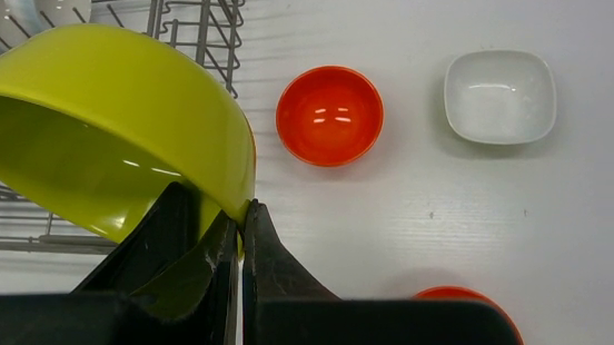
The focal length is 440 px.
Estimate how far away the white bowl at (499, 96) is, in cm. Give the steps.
Real span ≈ 9.7 cm
Opposite edges: (500, 50), (500, 145)
Span in the image = 145 - 50 = 95 px
Depth = focal length × real span / span in the image = 440 × 9.7 / 95 = 44.9 cm
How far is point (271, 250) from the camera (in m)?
0.100
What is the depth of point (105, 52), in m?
0.125
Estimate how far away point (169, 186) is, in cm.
19.8
